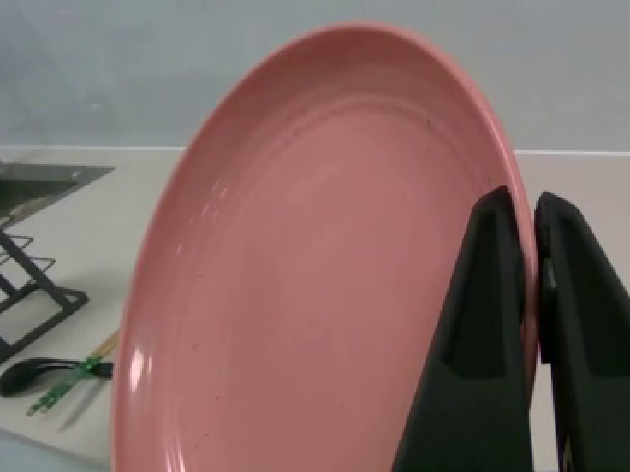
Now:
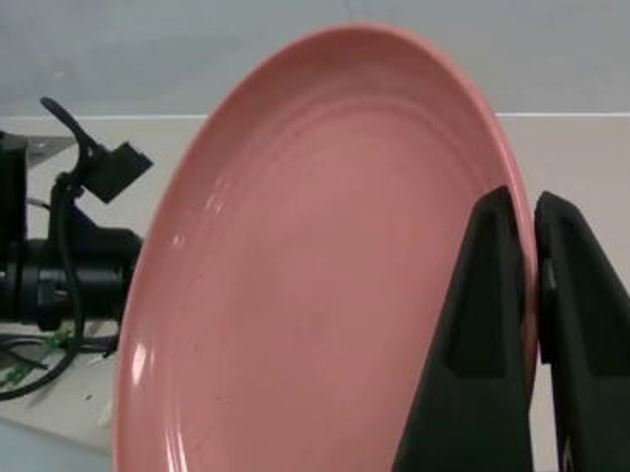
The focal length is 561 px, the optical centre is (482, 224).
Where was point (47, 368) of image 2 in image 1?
[79, 393]
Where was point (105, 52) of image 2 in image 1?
[139, 85]
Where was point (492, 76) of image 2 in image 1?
[511, 113]
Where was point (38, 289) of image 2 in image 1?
moved
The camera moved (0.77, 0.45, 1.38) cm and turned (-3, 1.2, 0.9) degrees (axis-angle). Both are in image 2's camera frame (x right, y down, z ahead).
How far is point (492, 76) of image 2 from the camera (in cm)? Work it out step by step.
In image 1: (511, 113)
Lens distortion: small
With the camera's turn undone = (511, 113) rotated by (3, -1.2, -0.9) degrees = (498, 82)
Shift in x = 498 - 492 = 6 px, too small to triangulate
Depth by eye ~ 77.9 cm
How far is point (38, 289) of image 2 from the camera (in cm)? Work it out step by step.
In image 1: it moved, so can't triangulate
Depth by eye ~ 35.2 cm
